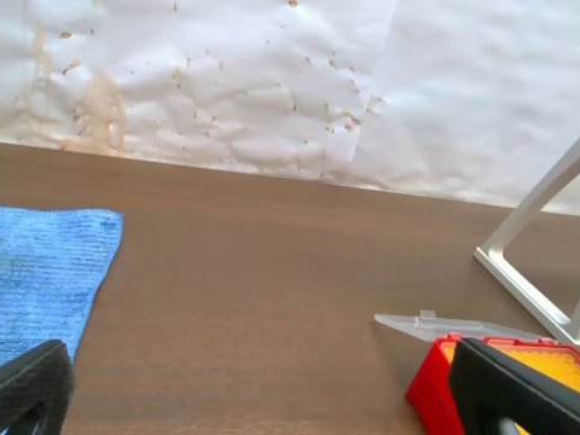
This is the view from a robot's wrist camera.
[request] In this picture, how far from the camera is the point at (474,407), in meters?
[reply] About 0.085 m.
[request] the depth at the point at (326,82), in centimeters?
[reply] About 59.1 cm.
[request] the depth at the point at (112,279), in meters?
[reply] About 0.346 m.
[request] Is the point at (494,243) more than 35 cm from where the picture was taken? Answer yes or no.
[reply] Yes.
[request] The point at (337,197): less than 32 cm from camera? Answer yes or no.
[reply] No.
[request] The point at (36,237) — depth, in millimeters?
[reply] About 367 mm.
